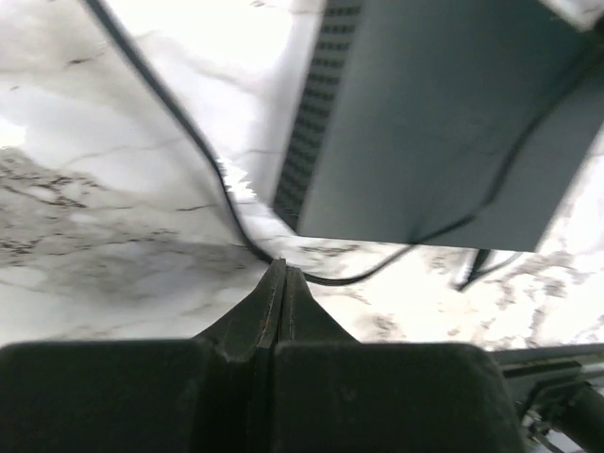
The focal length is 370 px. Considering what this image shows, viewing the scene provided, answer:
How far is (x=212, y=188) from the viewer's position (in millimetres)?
131

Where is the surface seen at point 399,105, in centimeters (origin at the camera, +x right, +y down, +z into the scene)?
(3.1, -4.1, 12.1)

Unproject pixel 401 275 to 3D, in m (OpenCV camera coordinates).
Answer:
(0.053, 0.024, 0.201)

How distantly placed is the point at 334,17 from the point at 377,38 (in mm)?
16

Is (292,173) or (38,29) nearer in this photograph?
(38,29)

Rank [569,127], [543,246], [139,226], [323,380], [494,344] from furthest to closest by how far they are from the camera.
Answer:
[494,344], [543,246], [569,127], [139,226], [323,380]

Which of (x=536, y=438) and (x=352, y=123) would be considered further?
(x=536, y=438)

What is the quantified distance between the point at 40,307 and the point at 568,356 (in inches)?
19.02

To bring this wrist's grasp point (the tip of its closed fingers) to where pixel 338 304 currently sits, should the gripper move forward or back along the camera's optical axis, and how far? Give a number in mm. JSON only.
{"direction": "forward", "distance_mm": 38}

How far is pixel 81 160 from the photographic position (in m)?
0.108

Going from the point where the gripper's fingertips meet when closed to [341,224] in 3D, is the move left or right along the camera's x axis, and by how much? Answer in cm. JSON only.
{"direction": "right", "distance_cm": 1.9}

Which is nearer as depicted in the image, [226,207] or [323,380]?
[323,380]

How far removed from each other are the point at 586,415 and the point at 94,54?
0.535 meters

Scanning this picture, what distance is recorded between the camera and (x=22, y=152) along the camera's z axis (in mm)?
101

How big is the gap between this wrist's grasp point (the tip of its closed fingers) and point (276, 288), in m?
0.033

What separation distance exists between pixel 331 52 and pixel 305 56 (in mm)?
16

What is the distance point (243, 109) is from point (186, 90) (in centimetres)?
1.9

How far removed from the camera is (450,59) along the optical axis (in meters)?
0.123

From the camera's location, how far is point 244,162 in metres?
0.132

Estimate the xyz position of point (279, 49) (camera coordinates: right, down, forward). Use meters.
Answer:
(-0.008, -0.060, 0.121)

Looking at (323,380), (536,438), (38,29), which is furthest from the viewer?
(536,438)

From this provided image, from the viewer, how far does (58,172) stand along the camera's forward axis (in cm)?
10.7

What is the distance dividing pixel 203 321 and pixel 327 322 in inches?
3.19

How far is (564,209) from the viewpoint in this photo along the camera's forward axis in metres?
0.252

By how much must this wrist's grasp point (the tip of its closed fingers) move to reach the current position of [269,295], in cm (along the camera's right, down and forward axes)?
(-0.4, 0.0, -4.0)

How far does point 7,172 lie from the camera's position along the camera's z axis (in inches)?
3.99

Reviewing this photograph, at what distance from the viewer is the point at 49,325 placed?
0.125 m
